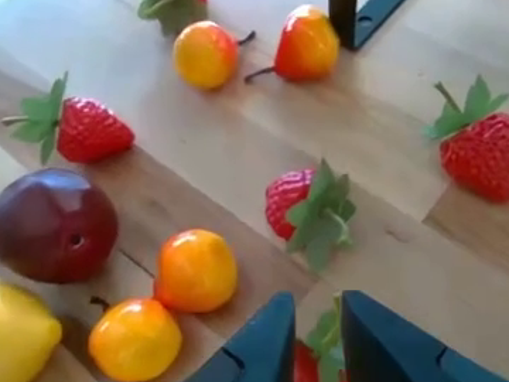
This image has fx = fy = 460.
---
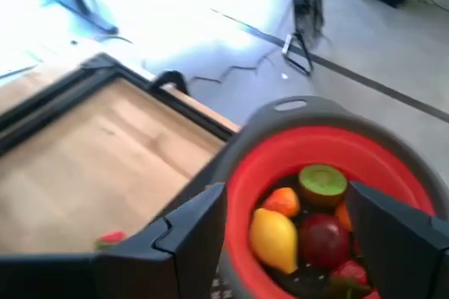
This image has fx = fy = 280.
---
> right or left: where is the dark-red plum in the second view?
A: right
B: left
A
